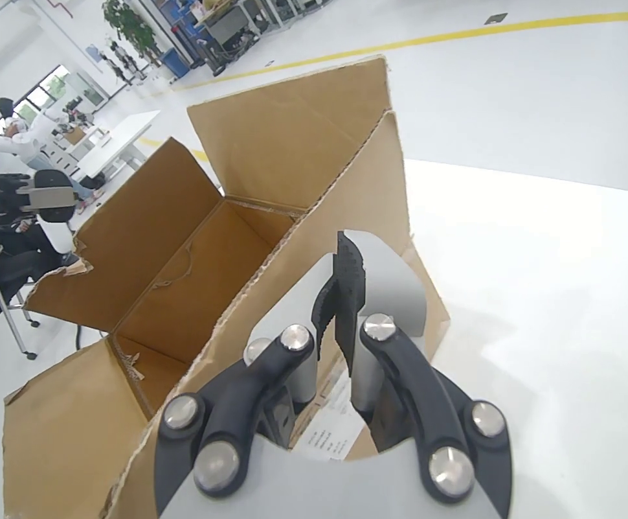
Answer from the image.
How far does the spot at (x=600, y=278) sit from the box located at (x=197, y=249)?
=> 47.8 centimetres
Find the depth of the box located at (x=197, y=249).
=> 44.2 centimetres
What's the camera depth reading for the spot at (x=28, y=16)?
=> 491.7 centimetres
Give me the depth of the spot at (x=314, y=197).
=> 30.0 centimetres
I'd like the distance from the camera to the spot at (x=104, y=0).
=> 513.4 centimetres
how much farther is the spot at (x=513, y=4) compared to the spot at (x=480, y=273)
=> 146.0 centimetres
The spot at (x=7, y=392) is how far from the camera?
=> 219.1 centimetres
